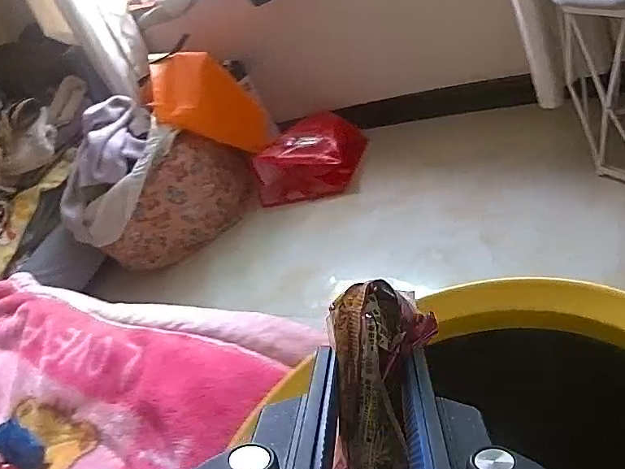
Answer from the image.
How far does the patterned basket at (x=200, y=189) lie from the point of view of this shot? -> 4.8 feet.
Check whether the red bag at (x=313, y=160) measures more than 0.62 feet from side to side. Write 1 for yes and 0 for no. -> 1
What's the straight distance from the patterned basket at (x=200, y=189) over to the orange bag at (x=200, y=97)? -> I'd say 0.9 feet.
